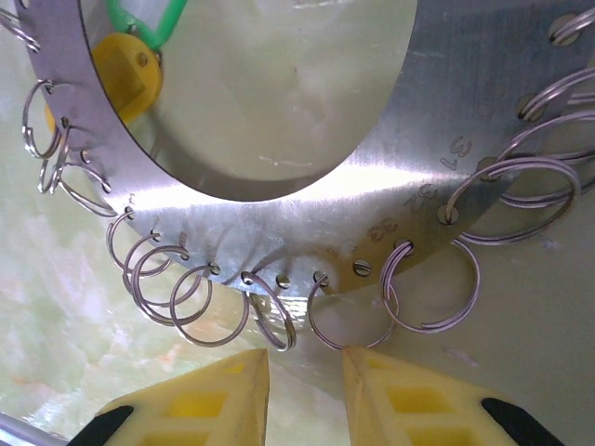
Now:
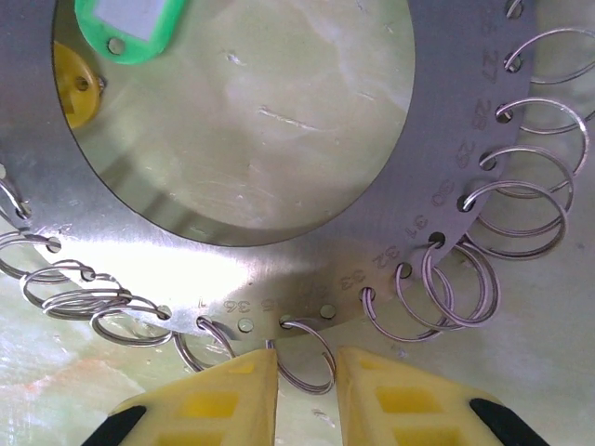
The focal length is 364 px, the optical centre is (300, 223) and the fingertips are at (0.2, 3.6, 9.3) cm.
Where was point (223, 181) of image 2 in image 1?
[277, 97]
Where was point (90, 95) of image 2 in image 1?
[151, 68]
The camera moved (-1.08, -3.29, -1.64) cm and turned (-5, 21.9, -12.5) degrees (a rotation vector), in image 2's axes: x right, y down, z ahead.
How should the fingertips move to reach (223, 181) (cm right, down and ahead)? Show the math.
Same point in image 1: (277, 97)
Lens distortion: small
With the camera's turn undone = (277, 97) rotated by (5, -21.9, 12.5) degrees = (161, 28)
Disparity in y = 28 - 181 = -153 px
Pixels from centre = 28 - 223 = -195 px
Depth = (focal length × move down - pixels from centre × move ahead) / disparity = (364 × (-3.29) - (-195) × (-1.64)) / (-153) = (-1197.56 - 319.8) / (-153) = -1517.36 / (-153) = 9.9 cm
Right of the camera = (x - centre x) × depth / focal length = (223 - 300) × 9.9 / 364 = -2.1 cm
Down from the camera = (y - centre y) × depth / focal length = (181 - 223) × 9.9 / 364 = -1.1 cm
From the fingertips = (right, down, depth) - fingertips = (-2.1, -1.1, 9.9) - (0.2, 3.6, 9.3) = (-2.3, -4.7, 0.6) cm
Would closing now pinch that exact spot? no
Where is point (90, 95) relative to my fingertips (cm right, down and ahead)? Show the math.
Same point in image 1: (151, 68)
Lens distortion: small
With the camera's turn undone = (151, 68) rotated by (5, -21.9, 12.5) degrees = (-7, -77)
Disparity in y = -77 - 95 = -172 px
Pixels from centre = -77 - 223 = -300 px
Depth = (focal length × move down - pixels from centre × move ahead) / disparity = (364 × (-3.29) - (-300) × (-1.64)) / (-172) = (-1197.56 - 492) / (-172) = -1689.56 / (-172) = 9.8 cm
Right of the camera = (x - centre x) × depth / focal length = (90 - 300) × 9.8 / 364 = -5.7 cm
Down from the camera = (y - centre y) × depth / focal length = (95 - 223) × 9.8 / 364 = -3.4 cm
From the fingertips = (right, down, depth) - fingertips = (-5.7, -3.4, 9.8) - (0.2, 3.6, 9.3) = (-5.9, -7.0, 0.5) cm
Would closing now pinch that exact spot? no
